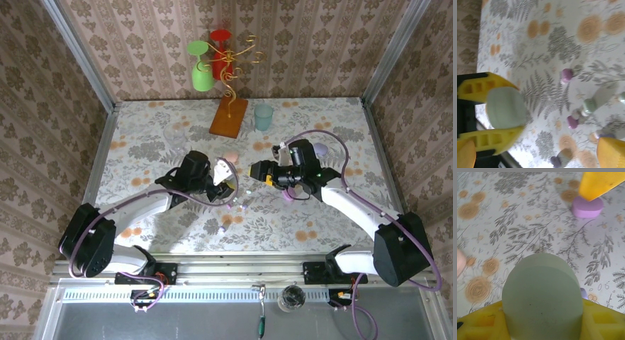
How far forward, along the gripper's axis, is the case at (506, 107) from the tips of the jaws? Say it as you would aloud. six centimetres
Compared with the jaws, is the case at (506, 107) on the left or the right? left
